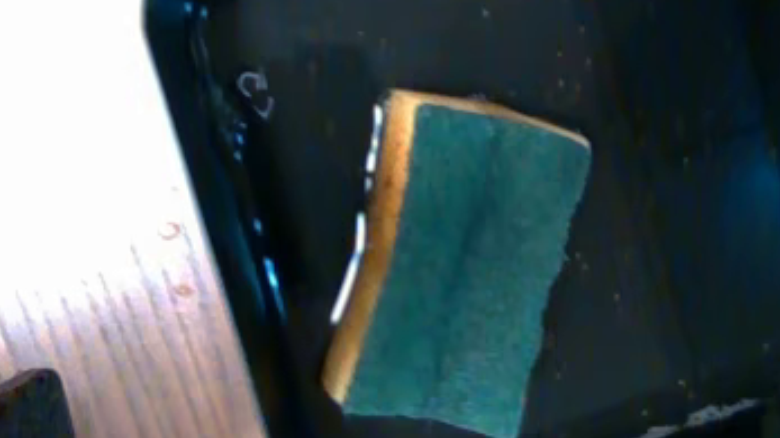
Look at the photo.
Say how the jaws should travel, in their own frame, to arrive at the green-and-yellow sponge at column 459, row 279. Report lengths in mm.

right 12 millimeters / down 46 millimeters / forward 95 millimeters

